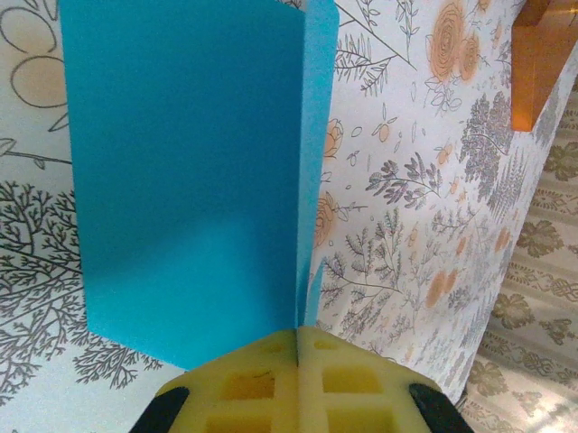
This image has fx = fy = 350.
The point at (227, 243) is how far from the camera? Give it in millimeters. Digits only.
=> 87
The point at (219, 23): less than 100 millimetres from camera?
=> Yep.
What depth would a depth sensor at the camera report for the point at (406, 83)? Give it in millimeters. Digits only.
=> 190
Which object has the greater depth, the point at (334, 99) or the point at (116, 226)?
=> point at (334, 99)
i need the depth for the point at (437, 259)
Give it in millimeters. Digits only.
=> 313
